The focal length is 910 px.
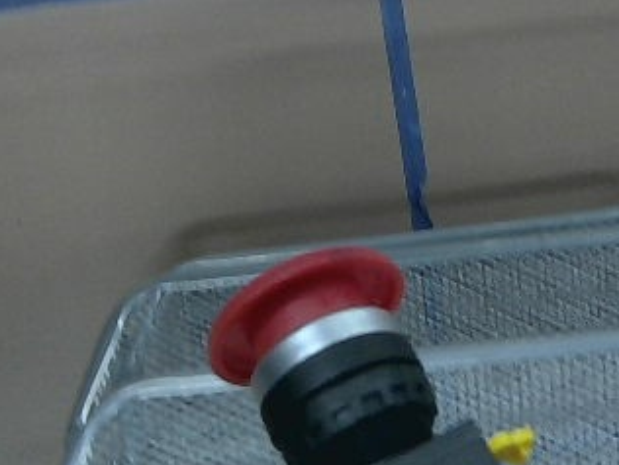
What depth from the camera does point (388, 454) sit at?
0.464 ft

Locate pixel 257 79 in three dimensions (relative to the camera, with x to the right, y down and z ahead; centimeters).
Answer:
(-2.3, -6.8, 40.4)

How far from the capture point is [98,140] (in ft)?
1.340

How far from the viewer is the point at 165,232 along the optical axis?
41.2cm

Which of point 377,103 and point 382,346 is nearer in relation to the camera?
point 382,346

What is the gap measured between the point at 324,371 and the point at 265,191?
0.267m

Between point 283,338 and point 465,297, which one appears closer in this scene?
point 283,338

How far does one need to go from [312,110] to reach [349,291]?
25.5 centimetres

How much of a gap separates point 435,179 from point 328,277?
10.03 inches

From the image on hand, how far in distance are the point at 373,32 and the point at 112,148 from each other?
12.6 centimetres

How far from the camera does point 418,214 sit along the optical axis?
0.409 m

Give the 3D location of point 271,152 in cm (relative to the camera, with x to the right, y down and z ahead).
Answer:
(-1.7, -3.6, 40.7)

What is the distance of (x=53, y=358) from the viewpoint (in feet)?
1.375

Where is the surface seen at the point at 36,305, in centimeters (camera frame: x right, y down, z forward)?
(-12.2, 3.2, 41.7)

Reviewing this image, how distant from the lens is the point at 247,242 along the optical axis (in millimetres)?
412

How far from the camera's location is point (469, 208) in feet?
1.339

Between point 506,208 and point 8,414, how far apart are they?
0.243m

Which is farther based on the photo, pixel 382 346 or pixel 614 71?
pixel 614 71

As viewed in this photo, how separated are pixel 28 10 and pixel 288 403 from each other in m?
0.309

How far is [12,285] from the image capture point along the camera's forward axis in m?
0.416

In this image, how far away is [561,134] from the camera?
15.90 inches
